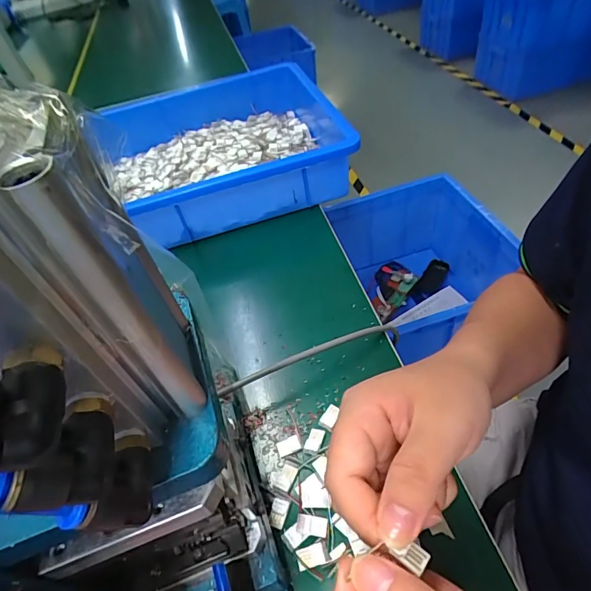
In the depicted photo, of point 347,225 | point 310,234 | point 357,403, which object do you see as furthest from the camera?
point 347,225

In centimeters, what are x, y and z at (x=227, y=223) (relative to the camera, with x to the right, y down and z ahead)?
(-8.1, -8.6, 49.0)

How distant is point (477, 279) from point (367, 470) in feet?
2.94

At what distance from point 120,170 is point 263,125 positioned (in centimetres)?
22.0

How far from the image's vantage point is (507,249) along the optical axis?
32.47 inches

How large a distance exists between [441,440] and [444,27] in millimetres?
2093

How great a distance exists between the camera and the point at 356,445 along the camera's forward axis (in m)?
0.20

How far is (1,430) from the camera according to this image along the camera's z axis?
0.08m

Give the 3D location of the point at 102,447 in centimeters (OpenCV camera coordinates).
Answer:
(-5.1, 4.0, 10.8)

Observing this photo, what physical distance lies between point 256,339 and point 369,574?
247 millimetres

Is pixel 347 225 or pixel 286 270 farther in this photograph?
pixel 347 225

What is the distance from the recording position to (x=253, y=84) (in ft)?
1.98

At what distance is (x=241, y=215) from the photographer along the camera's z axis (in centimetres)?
48.6

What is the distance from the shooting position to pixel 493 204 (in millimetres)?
1863

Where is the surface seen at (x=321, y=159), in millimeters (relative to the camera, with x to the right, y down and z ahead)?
(28, -148, 446)

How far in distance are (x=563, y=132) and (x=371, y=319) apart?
158.6 centimetres

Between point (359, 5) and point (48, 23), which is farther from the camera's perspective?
point (359, 5)

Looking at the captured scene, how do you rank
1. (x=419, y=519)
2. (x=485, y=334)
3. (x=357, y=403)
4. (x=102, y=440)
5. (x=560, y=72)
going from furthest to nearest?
(x=560, y=72)
(x=485, y=334)
(x=357, y=403)
(x=419, y=519)
(x=102, y=440)

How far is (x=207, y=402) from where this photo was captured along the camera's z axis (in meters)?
0.16

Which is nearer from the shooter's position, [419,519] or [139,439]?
[139,439]

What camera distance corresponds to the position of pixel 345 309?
1.302ft

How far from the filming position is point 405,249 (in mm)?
1101

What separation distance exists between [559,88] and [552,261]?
1.61m
